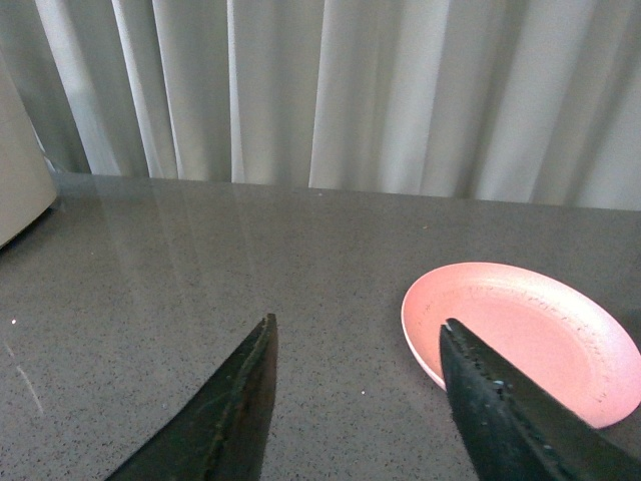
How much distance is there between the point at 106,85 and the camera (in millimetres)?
713

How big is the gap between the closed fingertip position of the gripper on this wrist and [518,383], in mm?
40

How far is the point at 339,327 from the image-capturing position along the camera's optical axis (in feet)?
1.455

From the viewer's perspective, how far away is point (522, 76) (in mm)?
608

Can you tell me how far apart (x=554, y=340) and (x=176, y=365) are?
1.288 feet

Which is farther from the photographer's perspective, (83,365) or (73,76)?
(73,76)

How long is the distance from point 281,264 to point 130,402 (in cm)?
25.3

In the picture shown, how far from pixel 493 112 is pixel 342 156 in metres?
0.264

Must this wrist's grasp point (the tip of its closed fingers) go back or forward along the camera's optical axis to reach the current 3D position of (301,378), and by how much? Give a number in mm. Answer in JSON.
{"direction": "forward", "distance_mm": 282}

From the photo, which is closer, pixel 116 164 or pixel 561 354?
pixel 561 354

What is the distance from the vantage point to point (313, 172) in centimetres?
75.0

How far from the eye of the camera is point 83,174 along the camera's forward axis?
0.836 meters

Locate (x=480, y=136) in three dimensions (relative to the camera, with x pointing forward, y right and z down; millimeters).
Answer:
(688, 278, -190)

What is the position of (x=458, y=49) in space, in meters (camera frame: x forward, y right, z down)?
(0.598, 0.209, -0.297)

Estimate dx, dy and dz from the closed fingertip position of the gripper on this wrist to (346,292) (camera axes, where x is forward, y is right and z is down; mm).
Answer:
(395, 24, 35)

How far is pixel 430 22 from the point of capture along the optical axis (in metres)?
0.584

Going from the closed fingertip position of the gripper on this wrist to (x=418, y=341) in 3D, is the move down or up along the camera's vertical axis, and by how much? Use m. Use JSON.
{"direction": "down", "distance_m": 0.075}

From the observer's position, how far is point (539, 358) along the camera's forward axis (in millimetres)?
399

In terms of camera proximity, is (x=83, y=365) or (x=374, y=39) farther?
(x=374, y=39)

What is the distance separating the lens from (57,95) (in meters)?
0.756

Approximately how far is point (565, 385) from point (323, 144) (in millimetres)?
515

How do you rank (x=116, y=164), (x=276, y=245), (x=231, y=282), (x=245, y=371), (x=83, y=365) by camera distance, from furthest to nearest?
1. (x=116, y=164)
2. (x=276, y=245)
3. (x=231, y=282)
4. (x=83, y=365)
5. (x=245, y=371)

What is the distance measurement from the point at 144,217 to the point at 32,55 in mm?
370

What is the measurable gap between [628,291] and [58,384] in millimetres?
651

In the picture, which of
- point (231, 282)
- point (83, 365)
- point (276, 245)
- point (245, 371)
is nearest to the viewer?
point (245, 371)

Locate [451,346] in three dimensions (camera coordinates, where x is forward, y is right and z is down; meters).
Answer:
(0.092, 0.030, 0.023)

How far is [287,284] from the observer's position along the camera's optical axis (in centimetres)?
51.2
